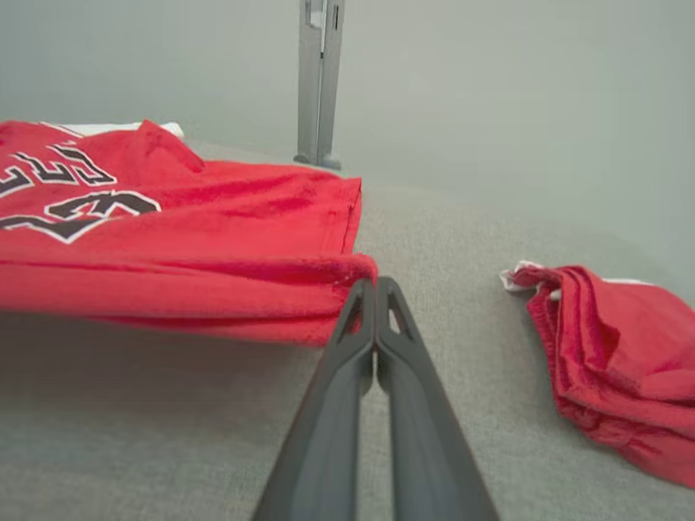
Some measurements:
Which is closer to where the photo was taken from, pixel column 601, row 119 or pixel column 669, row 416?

Pixel column 669, row 416

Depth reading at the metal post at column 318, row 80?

26.5 inches

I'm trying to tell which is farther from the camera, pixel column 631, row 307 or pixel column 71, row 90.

Pixel column 71, row 90

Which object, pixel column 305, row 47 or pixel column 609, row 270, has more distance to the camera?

Pixel column 305, row 47

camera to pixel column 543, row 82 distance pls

23.6 inches

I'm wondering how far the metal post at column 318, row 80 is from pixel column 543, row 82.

15.8 inches

